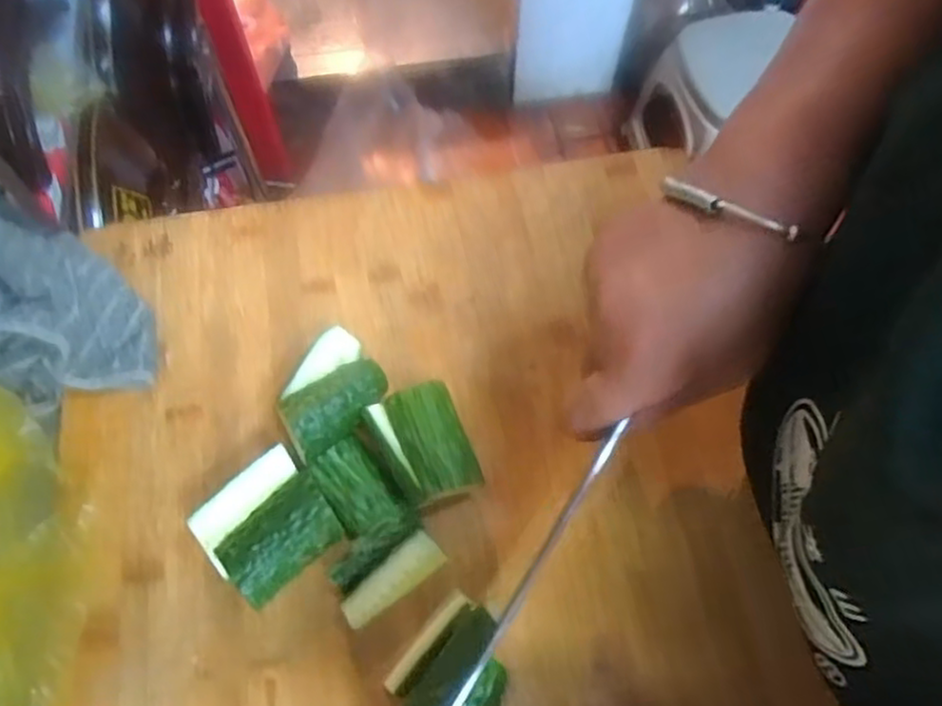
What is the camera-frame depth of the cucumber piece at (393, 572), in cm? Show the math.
Opposite edges: (345, 619), (436, 543)
True size across the view ~ 5.9 cm
Size in the image = sqrt((436 - 345)**2 + (619 - 543)**2) = 119 px
Focal length ~ 710 px
Distance = focal length * true size / size in the image = 710 * 5.9 / 119 = 35.2 cm
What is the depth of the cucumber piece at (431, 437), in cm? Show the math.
Opposite edges: (404, 388), (453, 500)
True size across the view ~ 6.3 cm
Size in the image = sqrt((453 - 404)**2 + (500 - 388)**2) = 122 px
Distance = focal length * true size / size in the image = 710 * 6.3 / 122 = 36.7 cm
